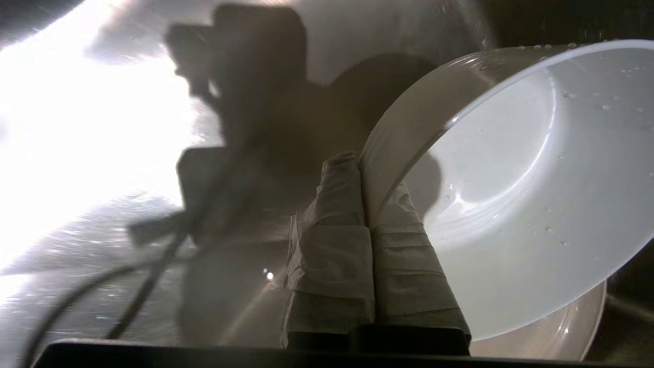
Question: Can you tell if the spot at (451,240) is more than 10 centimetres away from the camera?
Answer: Yes.

